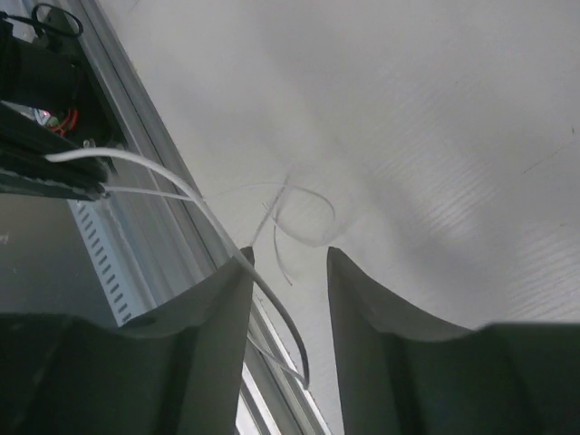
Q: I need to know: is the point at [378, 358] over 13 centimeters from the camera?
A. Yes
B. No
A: B
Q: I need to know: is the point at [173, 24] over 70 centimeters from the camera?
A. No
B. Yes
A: A
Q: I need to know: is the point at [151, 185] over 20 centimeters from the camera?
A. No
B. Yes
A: B
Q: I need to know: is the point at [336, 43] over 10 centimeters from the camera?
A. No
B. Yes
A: B
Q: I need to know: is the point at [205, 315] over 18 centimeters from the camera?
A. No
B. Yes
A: A
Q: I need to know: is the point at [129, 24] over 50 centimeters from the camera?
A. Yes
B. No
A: B
